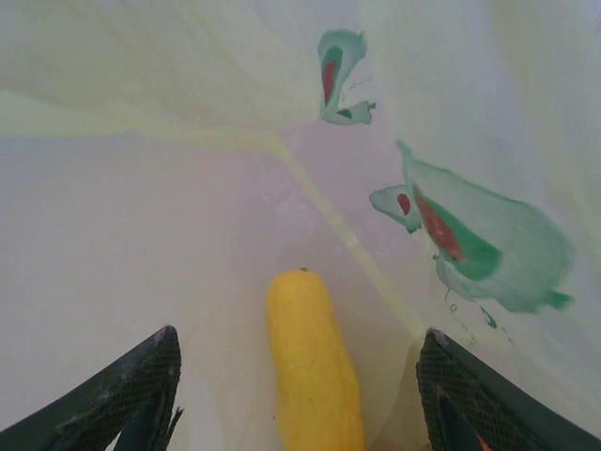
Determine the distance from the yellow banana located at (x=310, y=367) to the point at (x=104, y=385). They're about 14.8 centimeters apart.
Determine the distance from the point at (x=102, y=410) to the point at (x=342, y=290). They're about 25.3 centimeters apart.
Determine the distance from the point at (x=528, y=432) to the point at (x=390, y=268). They're about 26.4 centimeters apart.
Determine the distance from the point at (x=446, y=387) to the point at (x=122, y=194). They're about 37.0 centimeters apart.
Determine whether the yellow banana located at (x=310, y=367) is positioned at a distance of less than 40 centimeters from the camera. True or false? True.
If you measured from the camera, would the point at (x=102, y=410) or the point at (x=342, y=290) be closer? Closer: the point at (x=102, y=410)
